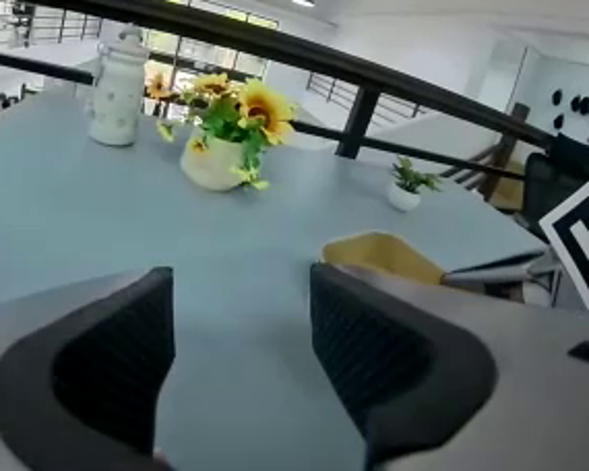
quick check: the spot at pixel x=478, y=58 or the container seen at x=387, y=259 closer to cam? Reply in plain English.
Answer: The container seen at x=387, y=259 is closer.
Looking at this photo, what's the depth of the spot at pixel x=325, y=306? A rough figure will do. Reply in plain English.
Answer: Approximately 0.12 metres.
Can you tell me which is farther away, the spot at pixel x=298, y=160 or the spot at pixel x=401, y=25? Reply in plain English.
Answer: The spot at pixel x=401, y=25 is more distant.
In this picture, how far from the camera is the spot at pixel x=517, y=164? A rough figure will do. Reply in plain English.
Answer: 3.54 metres.
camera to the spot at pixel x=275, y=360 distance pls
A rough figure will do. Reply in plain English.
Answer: 0.26 metres from the camera.
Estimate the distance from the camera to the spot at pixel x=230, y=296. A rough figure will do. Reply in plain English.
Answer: 0.30 metres, roughly.
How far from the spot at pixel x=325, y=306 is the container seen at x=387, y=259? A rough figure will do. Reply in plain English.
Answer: Roughly 0.25 metres.
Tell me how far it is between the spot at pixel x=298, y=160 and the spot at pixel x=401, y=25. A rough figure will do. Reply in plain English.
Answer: Roughly 5.21 metres.
